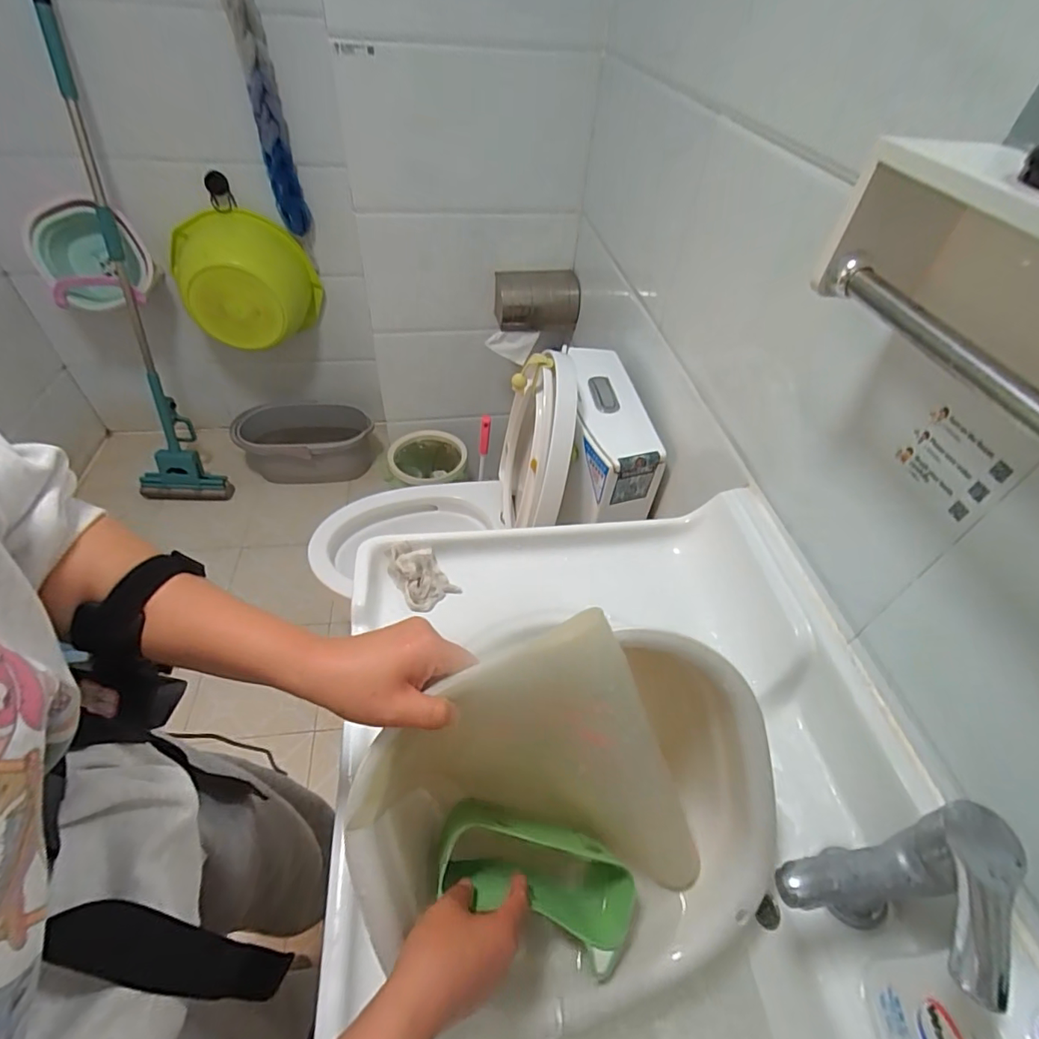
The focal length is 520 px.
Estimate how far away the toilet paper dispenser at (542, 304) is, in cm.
139.0
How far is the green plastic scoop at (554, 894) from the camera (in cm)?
42.4
